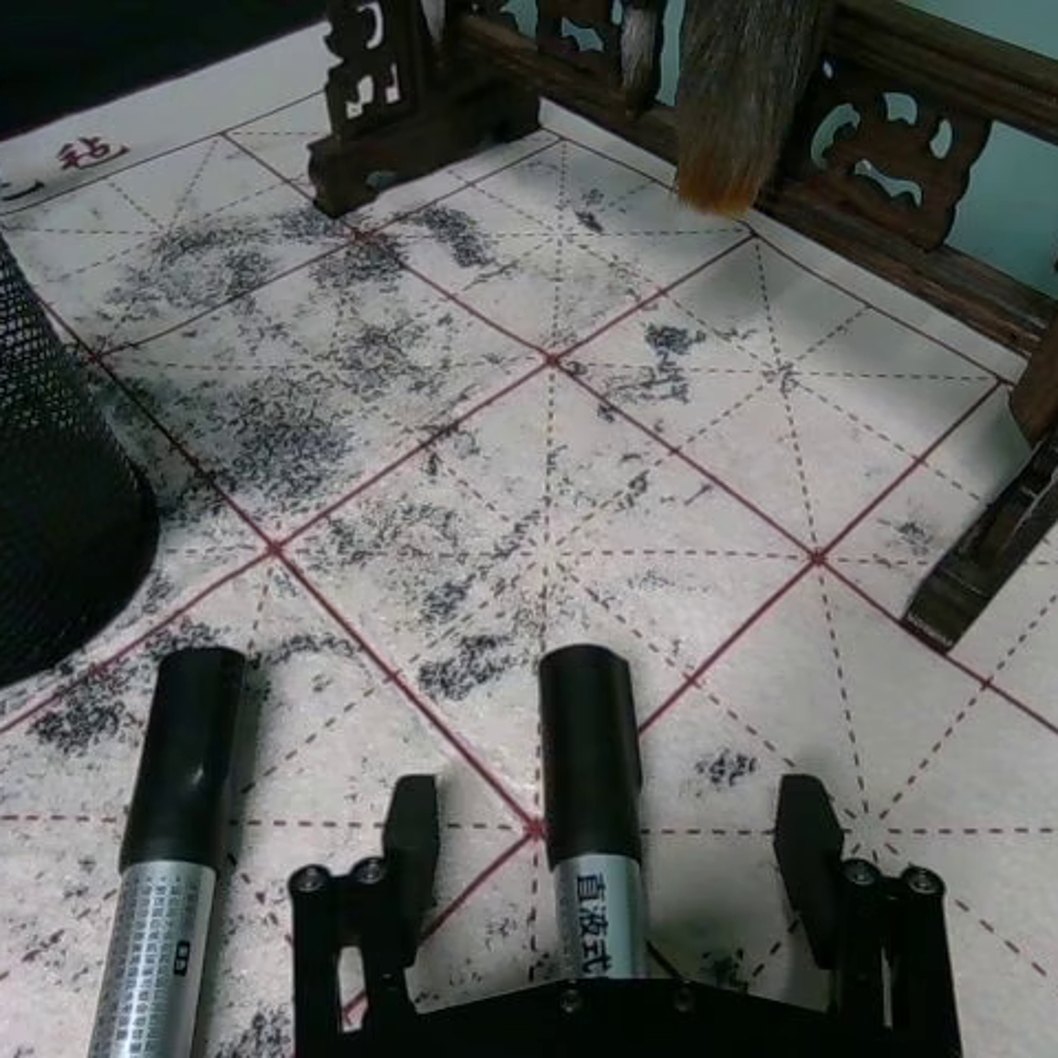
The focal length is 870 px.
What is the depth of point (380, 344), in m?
0.271
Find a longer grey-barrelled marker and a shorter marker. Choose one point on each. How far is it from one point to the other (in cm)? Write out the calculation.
Longer grey-barrelled marker: pixel (179, 838), depth ≈ 16.3 cm
Shorter marker: pixel (594, 818), depth ≈ 16.7 cm
Difference in the image plane ≈ 7.9 cm
Depth difference = 16.7 − 16.3 = 0.4 cm
Straight-line distance = √(difference in the image plane² + depth difference²) = √(7.9² + 0.4²) = 7.9 cm
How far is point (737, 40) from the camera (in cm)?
18.0
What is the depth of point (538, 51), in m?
0.265
